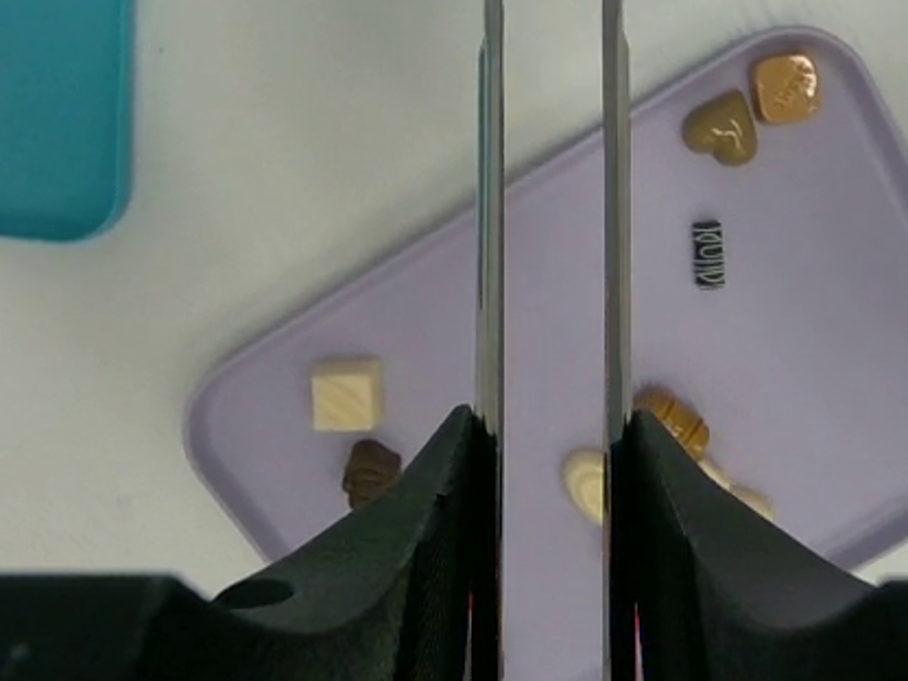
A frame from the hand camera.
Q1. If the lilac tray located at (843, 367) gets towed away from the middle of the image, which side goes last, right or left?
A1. left

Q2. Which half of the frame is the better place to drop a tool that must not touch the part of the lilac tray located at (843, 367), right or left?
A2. left

